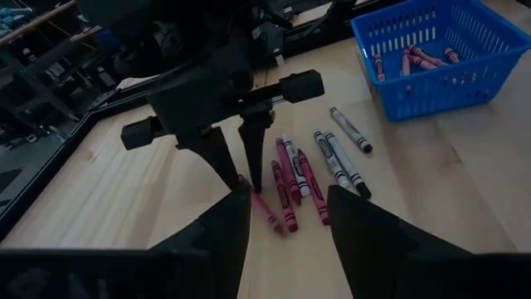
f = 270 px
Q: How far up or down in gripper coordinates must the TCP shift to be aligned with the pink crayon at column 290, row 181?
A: down: 5.7 cm
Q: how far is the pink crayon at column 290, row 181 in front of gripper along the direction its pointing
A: 13.2 cm
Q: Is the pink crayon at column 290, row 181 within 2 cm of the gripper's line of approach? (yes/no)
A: no
